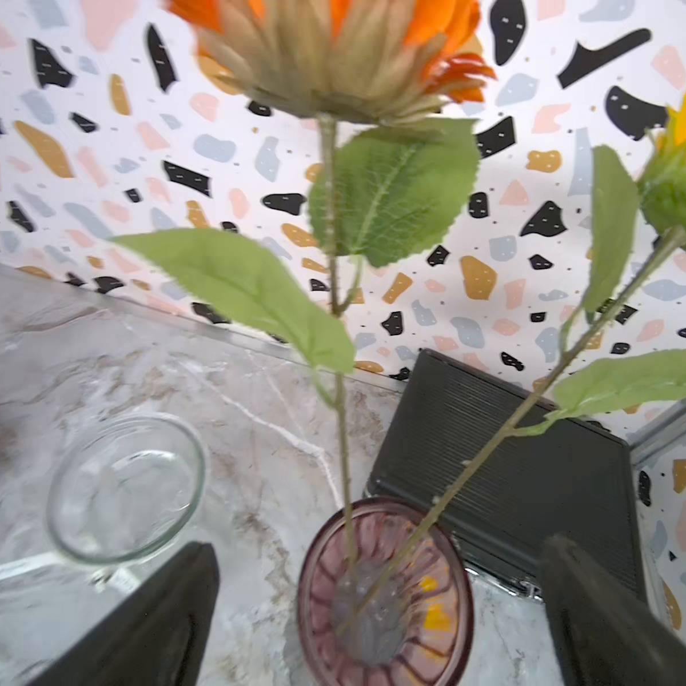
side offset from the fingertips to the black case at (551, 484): 19.2 centimeters right
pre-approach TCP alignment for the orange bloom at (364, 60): 0.7 centimeters left, then 10.7 centimeters up
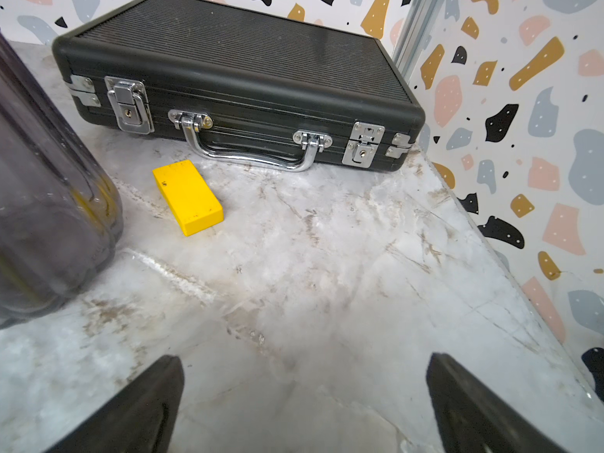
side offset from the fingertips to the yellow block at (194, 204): 8.2 centimeters left
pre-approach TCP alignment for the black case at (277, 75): 2.6 centimeters left, then 9.0 centimeters up
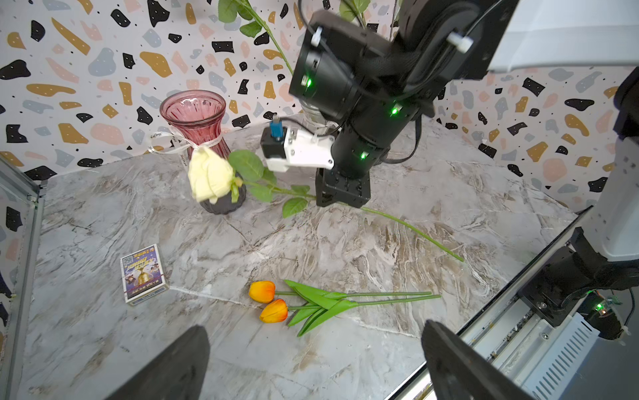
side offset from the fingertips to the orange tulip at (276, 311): 6.2 centimeters left
